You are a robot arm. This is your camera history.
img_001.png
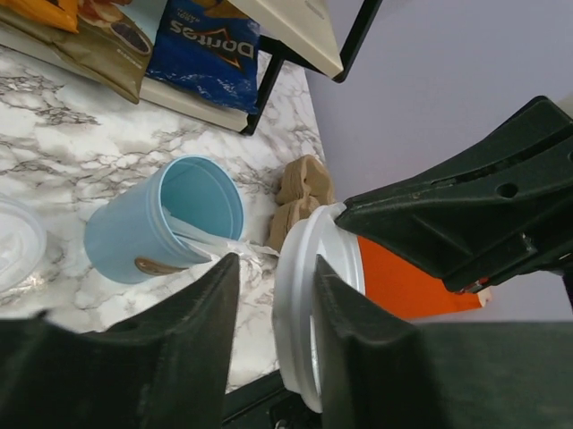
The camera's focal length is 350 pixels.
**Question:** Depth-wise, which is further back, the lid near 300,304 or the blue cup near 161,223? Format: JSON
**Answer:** {"value": "blue cup"}

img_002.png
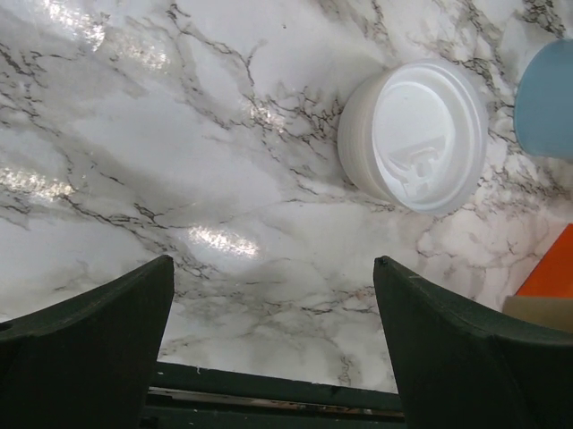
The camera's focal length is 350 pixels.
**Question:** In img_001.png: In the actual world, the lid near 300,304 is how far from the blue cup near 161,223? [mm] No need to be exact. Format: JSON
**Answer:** {"value_mm": 209}

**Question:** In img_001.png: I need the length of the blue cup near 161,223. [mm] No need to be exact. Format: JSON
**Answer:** {"value_mm": 185}

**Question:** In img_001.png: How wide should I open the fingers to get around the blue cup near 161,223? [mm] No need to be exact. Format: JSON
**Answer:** {"value_mm": 95}

